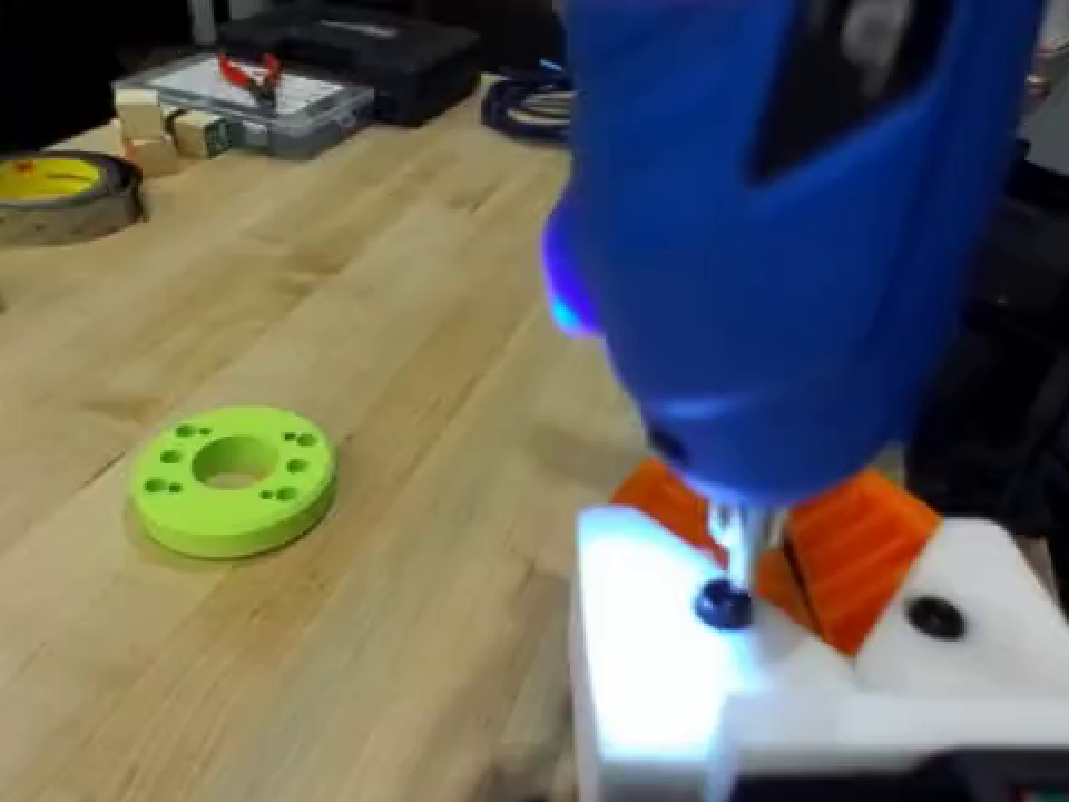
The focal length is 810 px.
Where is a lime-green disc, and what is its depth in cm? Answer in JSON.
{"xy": [232, 477], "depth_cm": 39.0}
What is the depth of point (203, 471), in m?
0.381
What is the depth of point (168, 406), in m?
0.429
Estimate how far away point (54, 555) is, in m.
0.346
